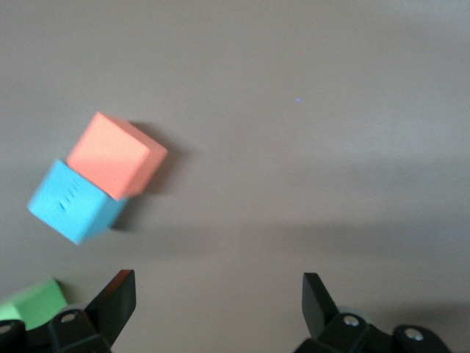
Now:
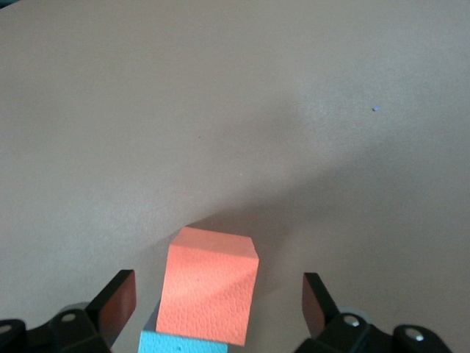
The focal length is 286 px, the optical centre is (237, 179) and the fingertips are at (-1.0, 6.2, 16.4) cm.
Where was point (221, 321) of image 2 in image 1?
[110, 179]
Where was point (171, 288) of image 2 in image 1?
[88, 143]
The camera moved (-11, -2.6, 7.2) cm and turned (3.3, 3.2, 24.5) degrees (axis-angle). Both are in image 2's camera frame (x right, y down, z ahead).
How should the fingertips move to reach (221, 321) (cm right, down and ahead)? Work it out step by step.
In image 1: (110, 179)
Lens distortion: small
Without the rotation = (110, 179) rotated by (-3.3, -3.2, -24.5) degrees = (105, 253)
Parallax in x = 105 − 221 = -116 px
Pixels from centre = 105 − 237 = -132 px
Depth = (focal length × move right − pixels from centre × move ahead) / parallax = (286 × (-11) − (-132) × 7.2) / (-116) = (-3146 − (-950.4)) / (-116) = -2195.6 / (-116) = 18.9 cm
Right of the camera = (x − centre x) × depth / focal length = (221 − 237) × 18.9 / 286 = -1.1 cm
Down from the camera = (y − centre y) × depth / focal length = (321 − 179) × 18.9 / 286 = 9.4 cm
Offset = (right, down, depth) − fingertips = (-1.1, 9.4, 18.9) − (-1.0, 6.2, 16.4) = (-0.1, 3.2, 2.5) cm
Would the fingertips close on that exact spot? no
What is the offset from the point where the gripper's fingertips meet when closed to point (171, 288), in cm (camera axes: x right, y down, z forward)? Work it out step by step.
In image 1: (88, 143)
Lens distortion: small
Without the rotation = (88, 143) rotated by (-3.3, -3.2, -24.5) degrees = (69, 229)
Parallax in x = 69 − 171 = -102 px
Pixels from centre = 69 − 237 = -168 px
Depth = (focal length × move right − pixels from centre × move ahead) / parallax = (286 × (-11) − (-168) × 7.2) / (-102) = (-3146 − (-1209.6)) / (-102) = -1936.4 / (-102) = 19.0 cm
Right of the camera = (x − centre x) × depth / focal length = (171 − 237) × 19.0 / 286 = -4.4 cm
Down from the camera = (y − centre y) × depth / focal length = (288 − 179) × 19.0 / 286 = 7.2 cm
Offset = (right, down, depth) − fingertips = (-4.4, 7.2, 19.0) − (-1.0, 6.2, 16.4) = (-3.4, 1.0, 2.6) cm
Would the fingertips close on that exact spot? no
